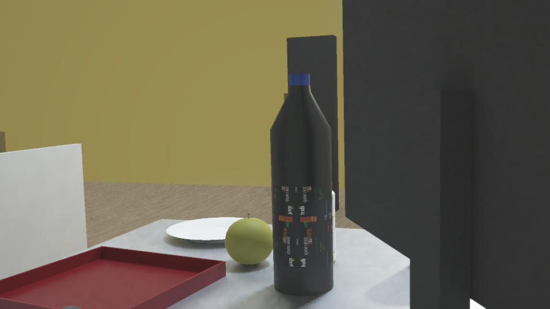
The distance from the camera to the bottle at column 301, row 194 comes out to 30.8 in.
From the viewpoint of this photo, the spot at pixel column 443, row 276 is 16.9 in away.
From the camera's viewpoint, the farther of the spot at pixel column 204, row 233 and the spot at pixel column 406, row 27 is the spot at pixel column 204, row 233.
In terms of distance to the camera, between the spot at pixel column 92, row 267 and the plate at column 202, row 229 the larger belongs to the plate at column 202, row 229.
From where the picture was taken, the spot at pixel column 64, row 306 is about 30.4 in away.
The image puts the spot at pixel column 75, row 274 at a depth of 36.0 in.
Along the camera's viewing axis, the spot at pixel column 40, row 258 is 50.8 in out.
